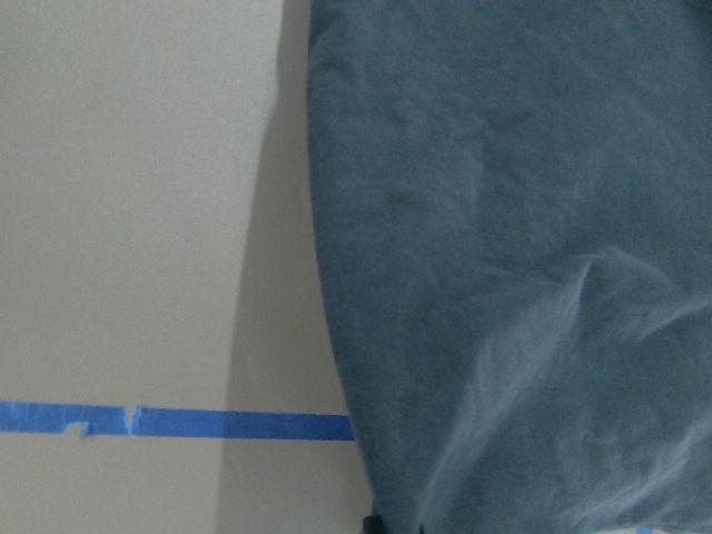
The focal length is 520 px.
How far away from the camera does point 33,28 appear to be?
0.585 ft

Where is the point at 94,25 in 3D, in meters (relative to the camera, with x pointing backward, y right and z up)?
(-0.184, -0.094, 0.087)

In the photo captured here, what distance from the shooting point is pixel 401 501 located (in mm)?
157

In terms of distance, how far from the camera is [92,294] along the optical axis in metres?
0.181

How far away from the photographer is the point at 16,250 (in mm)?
174

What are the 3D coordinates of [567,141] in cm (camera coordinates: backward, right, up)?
(-23.7, 9.7, 5.9)

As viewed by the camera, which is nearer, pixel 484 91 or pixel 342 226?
pixel 342 226

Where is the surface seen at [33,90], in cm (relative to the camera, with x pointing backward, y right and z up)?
(-17.7, -11.1, 6.2)

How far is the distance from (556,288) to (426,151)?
0.079 meters

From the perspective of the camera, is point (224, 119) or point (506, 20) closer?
point (224, 119)

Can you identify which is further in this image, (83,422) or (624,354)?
(624,354)

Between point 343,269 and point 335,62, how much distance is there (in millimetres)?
82

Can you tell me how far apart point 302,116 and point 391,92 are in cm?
3.8

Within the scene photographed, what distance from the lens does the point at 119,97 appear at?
18.5 cm

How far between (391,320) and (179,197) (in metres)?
0.090

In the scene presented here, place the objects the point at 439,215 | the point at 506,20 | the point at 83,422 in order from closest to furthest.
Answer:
the point at 83,422
the point at 439,215
the point at 506,20

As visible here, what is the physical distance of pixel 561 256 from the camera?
0.735 ft

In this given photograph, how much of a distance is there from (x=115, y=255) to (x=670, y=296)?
0.240 m

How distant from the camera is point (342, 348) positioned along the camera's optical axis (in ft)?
0.590

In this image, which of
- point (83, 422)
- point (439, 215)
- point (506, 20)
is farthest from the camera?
point (506, 20)

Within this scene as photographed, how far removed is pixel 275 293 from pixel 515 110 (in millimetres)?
134

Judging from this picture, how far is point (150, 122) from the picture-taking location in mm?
188

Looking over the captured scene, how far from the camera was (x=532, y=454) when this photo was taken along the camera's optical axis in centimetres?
21.0
